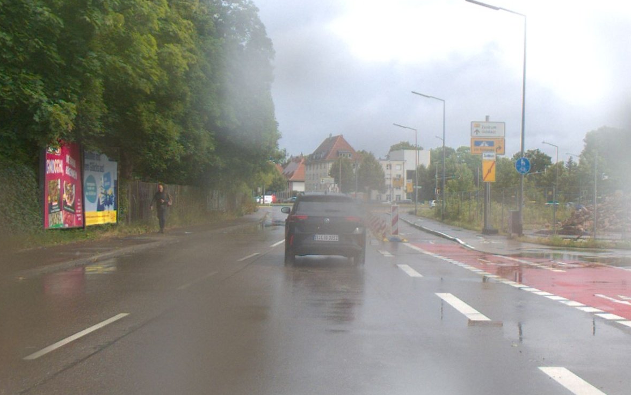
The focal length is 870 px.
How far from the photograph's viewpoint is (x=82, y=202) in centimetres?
2875

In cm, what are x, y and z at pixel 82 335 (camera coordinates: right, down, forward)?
(-248, 140, 945)

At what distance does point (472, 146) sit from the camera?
39.8 metres

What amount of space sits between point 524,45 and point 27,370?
92.6 feet

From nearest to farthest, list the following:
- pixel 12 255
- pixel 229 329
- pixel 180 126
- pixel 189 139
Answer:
pixel 229 329
pixel 12 255
pixel 180 126
pixel 189 139

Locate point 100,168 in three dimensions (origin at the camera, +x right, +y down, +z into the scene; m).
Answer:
(-7.49, -0.97, 30.77)

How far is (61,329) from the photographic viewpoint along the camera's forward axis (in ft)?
33.0

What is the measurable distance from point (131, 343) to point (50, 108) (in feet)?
30.5

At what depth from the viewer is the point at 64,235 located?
25710mm

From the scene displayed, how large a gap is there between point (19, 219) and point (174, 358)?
16.3 meters

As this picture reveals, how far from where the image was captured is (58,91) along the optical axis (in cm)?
1791

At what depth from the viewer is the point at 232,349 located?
8.70m

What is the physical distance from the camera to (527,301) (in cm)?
3299

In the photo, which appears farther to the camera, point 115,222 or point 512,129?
point 512,129

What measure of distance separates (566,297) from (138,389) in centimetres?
817

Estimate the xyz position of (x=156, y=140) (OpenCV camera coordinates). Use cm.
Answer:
(-516, -177, 2855)

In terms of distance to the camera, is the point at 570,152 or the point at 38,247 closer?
the point at 38,247

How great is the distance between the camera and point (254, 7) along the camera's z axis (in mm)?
49218

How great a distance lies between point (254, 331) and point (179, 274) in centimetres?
726

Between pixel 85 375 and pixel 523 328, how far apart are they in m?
27.8

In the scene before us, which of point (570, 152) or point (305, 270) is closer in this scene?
point (305, 270)

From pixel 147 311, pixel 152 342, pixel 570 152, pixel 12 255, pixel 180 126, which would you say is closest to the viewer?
pixel 152 342

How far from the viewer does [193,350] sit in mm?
8391
